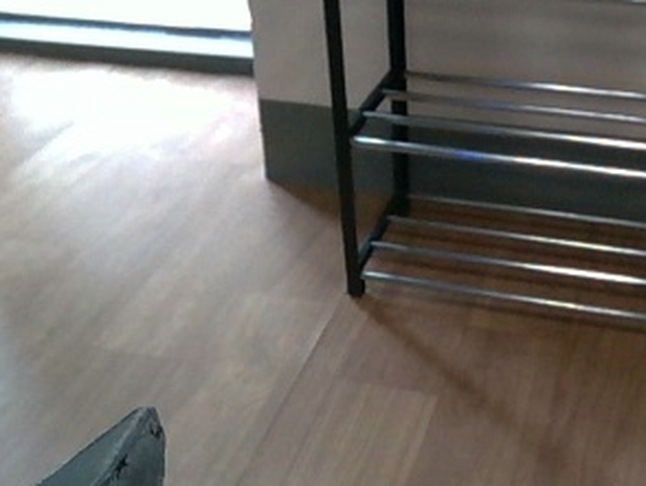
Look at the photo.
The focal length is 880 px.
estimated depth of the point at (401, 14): 40.7in
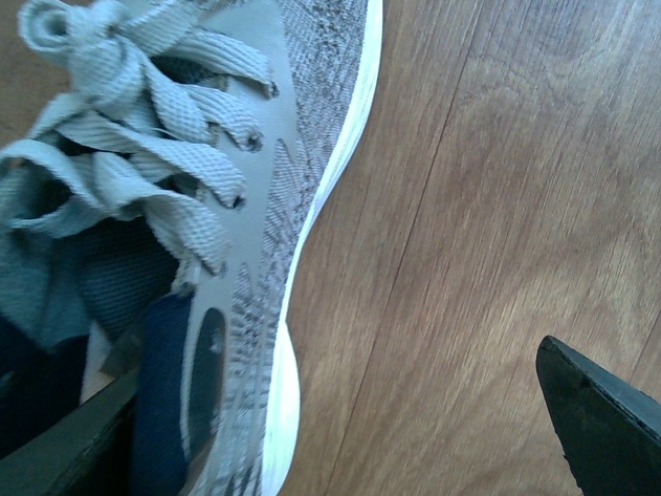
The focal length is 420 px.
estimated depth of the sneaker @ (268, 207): 3.6in
